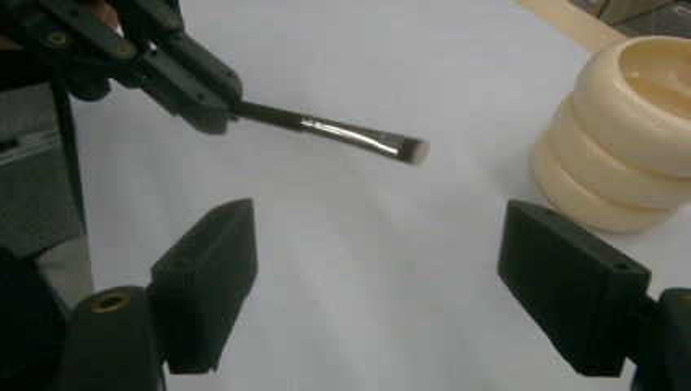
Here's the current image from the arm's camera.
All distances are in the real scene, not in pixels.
How far apart, point to point, are the spot at pixel column 255, row 347 and the spot at pixel column 483, row 212?
186 millimetres
Is the spot at pixel column 132, row 105 nearer to the point the photo was taken from than the spot at pixel column 543, row 311? Write 1 for yes and 0 for no.
0
Estimate how far from the lens the spot at pixel column 494, row 137 is.
307 millimetres
What distance separates the spot at pixel column 75, row 295 from the camera?
238 millimetres
Say the depth of the spot at pixel column 255, row 347.
216 millimetres
